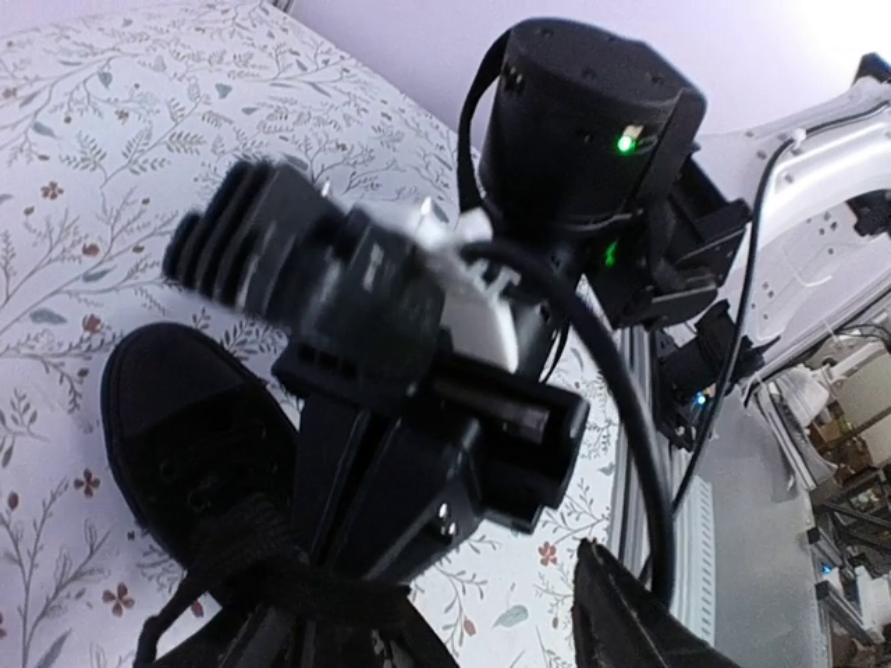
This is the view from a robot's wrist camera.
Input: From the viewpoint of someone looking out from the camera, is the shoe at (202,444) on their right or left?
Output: Left
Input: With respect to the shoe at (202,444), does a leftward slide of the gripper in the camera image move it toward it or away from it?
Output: Toward it
